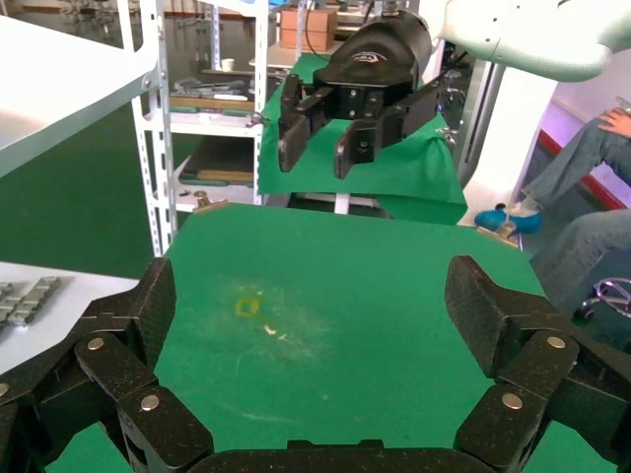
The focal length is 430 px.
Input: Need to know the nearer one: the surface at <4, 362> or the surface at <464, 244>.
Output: the surface at <4, 362>
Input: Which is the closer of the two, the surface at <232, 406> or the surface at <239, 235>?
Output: the surface at <232, 406>
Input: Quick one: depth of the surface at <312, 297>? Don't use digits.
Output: sixty-four centimetres
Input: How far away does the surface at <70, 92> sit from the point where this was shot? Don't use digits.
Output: fifty-four centimetres
